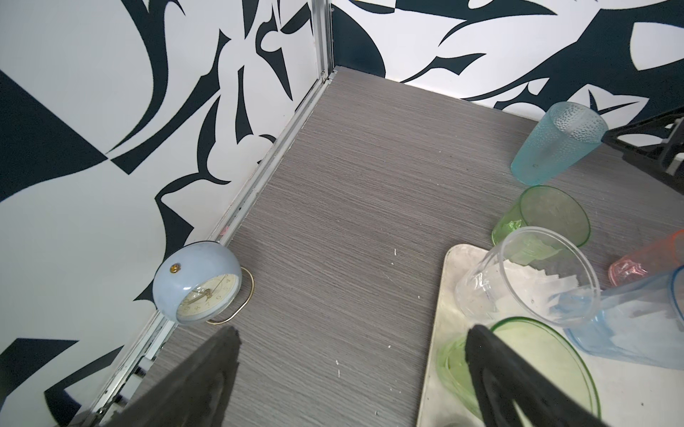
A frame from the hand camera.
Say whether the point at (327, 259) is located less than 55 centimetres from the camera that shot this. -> yes
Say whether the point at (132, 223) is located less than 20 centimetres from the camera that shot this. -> no
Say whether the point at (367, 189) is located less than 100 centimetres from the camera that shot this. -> yes
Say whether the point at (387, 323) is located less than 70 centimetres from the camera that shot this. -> yes
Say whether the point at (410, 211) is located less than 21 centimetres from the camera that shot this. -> no
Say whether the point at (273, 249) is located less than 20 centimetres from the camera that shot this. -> no
